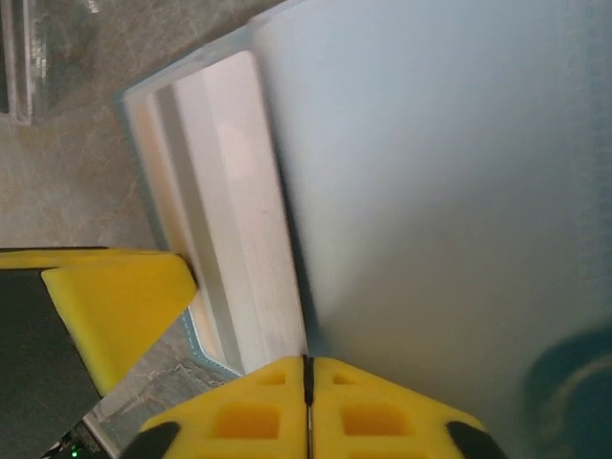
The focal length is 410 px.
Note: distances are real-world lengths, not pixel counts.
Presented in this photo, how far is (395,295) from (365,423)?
1.05 inches

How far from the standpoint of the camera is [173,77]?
0.12 metres

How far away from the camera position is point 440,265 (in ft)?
0.25

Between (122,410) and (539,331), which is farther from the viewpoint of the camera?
(122,410)

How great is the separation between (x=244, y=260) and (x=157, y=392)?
0.497 ft

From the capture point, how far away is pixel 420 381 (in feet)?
0.29

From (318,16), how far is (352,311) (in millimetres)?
64

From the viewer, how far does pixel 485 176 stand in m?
0.07

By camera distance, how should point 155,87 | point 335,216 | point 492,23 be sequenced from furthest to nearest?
1. point 155,87
2. point 335,216
3. point 492,23

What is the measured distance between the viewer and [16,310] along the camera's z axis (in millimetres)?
99

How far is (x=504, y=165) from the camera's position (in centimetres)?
6.5

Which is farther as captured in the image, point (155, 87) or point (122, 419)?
point (122, 419)

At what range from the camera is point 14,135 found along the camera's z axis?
285 millimetres

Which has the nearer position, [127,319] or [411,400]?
[411,400]

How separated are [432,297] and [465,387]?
0.02 m

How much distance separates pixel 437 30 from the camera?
6.6cm

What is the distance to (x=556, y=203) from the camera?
6.1 cm

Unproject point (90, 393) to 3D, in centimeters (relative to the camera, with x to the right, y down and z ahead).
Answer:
(-5.5, 4.2, 10.5)

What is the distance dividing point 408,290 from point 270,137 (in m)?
0.05

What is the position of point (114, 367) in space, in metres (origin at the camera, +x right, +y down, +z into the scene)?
(-0.050, 0.036, 0.107)

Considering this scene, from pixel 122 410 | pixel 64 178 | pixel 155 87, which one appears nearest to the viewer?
pixel 155 87

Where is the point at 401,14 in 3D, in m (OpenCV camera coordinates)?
(0.016, -0.037, 0.069)

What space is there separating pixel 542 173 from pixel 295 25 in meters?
0.06
